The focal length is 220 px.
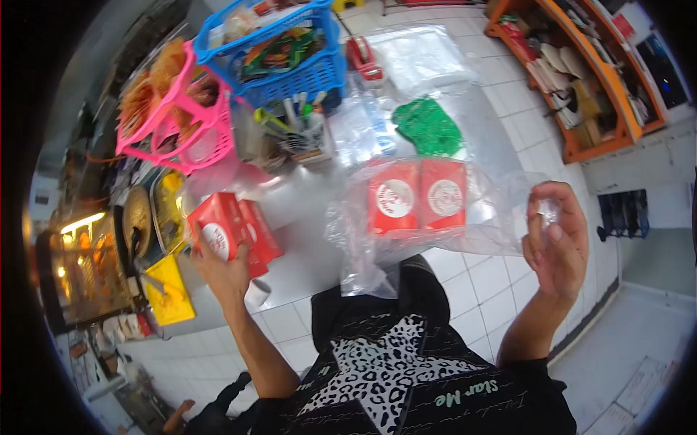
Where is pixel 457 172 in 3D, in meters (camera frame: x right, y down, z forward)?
(0.202, -0.104, 0.498)

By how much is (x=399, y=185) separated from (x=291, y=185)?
46.4cm

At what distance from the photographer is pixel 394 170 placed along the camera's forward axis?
19.31 inches

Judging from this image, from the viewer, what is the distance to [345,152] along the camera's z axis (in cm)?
54.4

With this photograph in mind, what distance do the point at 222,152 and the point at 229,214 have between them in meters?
0.309

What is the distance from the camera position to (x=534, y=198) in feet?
0.608

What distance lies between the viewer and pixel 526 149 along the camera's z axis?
4.435ft

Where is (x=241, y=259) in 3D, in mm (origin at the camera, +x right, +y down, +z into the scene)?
(-214, 71, 313)

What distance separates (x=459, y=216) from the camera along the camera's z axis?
1.654 feet

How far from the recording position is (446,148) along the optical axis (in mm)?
537

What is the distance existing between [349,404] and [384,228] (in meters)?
0.347

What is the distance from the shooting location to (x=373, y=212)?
1.562 feet

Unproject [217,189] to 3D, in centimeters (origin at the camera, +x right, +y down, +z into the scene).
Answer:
(-41.5, -7.1, 48.3)

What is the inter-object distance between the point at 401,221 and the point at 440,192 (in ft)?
0.372

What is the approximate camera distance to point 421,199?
49.9cm

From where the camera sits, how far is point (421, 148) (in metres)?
0.563
